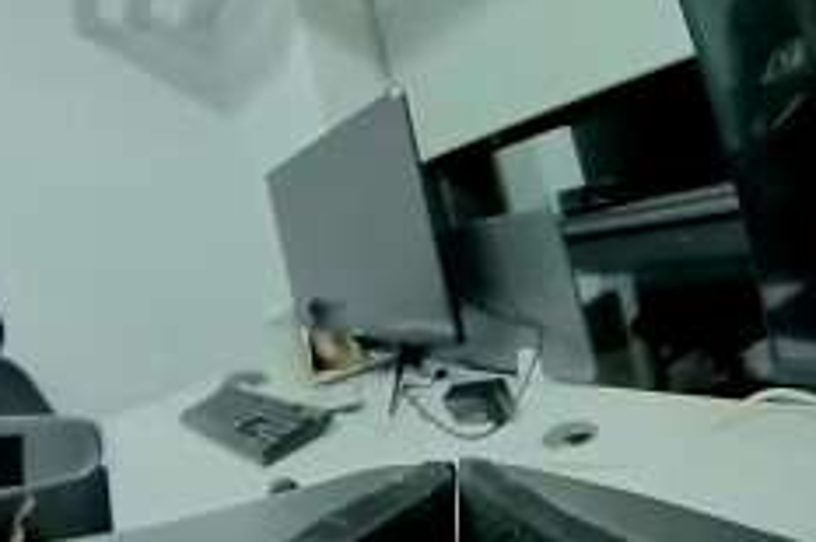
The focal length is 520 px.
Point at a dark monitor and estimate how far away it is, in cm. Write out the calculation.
Location: (348, 204)
Edges: (333, 132), (382, 339)
Size in the image = √((382 − 333)² + (339 − 132)²) = 213 px
Real size ≈ 34.8 cm
Depth = focal length × real size ÷ size in the image = 520 × 34.8 ÷ 213 = 85.0 cm
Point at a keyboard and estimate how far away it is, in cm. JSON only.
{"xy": [264, 428], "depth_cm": 74.5}
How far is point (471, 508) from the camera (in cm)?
9.5
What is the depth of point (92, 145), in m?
1.538
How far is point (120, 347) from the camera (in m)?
1.494
